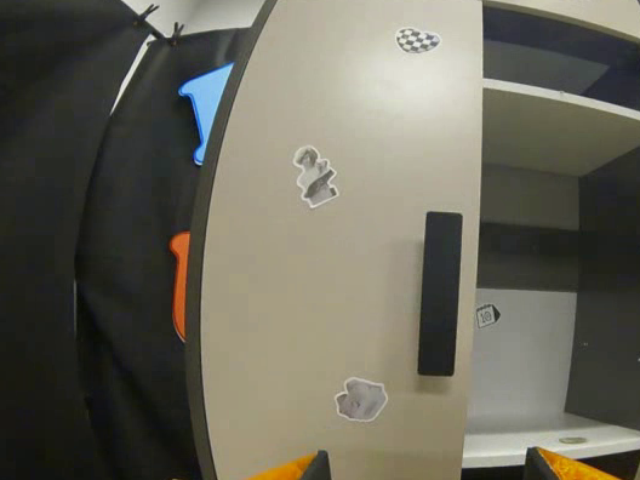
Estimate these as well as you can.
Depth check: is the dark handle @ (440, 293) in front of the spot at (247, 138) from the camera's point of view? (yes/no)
yes
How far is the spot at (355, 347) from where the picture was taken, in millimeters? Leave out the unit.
175
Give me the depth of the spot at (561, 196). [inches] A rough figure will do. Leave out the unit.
17
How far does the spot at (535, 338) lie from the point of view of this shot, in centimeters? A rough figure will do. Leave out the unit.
42
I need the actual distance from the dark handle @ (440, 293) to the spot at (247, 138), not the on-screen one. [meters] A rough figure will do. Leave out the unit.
0.14
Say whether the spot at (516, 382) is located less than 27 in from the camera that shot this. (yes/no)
yes
